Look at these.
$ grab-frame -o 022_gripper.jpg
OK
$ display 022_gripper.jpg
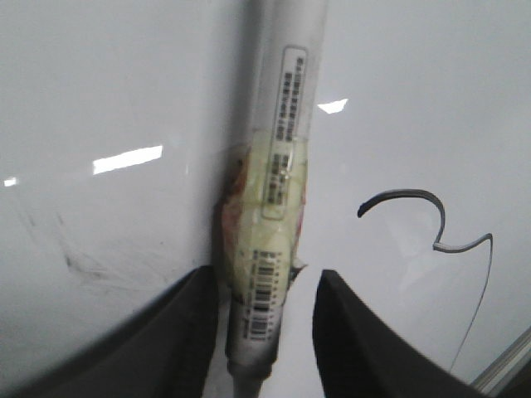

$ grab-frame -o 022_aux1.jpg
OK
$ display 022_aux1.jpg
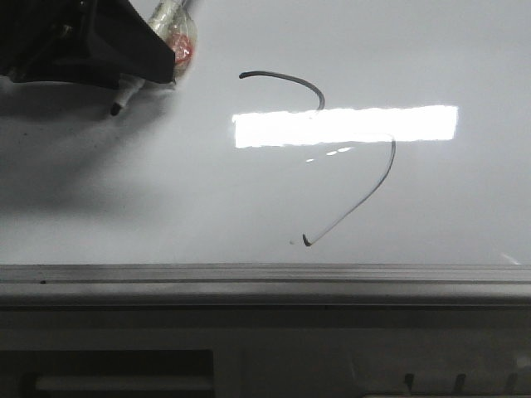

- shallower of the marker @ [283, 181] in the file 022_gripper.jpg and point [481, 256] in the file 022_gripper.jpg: the marker @ [283, 181] in the file 022_gripper.jpg
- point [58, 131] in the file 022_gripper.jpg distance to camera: 8.5 centimetres
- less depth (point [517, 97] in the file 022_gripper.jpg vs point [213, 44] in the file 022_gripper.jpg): point [213, 44] in the file 022_gripper.jpg
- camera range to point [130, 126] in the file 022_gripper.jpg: 9.3 centimetres
